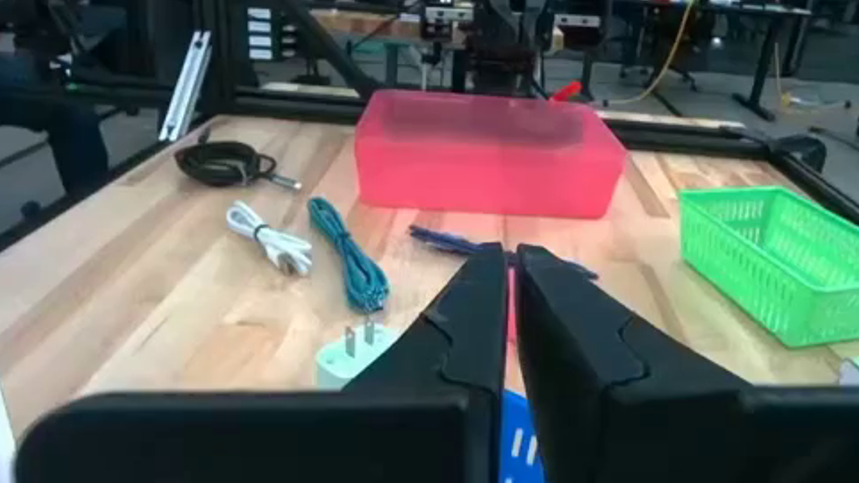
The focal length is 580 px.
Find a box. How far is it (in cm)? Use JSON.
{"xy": [487, 154], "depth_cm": 52.5}
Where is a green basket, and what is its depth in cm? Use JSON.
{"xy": [822, 311], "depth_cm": 37.6}
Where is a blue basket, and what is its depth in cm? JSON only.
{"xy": [523, 471], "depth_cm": 24.2}
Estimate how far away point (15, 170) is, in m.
2.275
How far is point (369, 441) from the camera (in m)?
0.034
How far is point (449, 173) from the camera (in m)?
0.533
